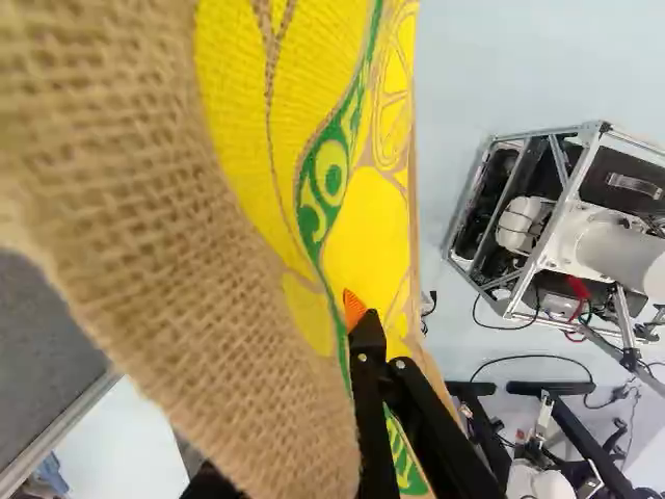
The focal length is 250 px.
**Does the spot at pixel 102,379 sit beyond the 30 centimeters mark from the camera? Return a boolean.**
True

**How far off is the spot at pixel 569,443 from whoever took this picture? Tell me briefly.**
Looks like 179.7 centimeters.

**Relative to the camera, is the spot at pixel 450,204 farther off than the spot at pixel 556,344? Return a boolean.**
False

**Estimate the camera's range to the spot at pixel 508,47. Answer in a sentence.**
That's 94.3 centimeters.

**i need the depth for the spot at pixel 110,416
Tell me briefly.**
Estimated at 168.0 centimeters.

